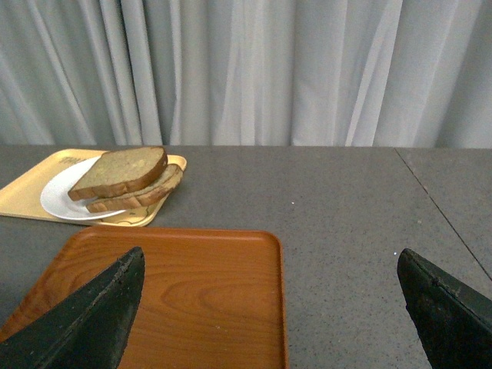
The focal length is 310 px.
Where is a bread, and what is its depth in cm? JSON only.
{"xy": [121, 172], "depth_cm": 46.9}
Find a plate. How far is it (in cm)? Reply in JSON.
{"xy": [57, 203], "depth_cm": 49.8}
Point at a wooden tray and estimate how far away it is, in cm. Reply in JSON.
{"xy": [212, 310], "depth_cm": 34.8}
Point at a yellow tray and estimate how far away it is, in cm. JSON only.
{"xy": [19, 196], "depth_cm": 55.0}
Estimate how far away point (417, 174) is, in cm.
59.4
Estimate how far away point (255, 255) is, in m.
0.418
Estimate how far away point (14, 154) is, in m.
0.687
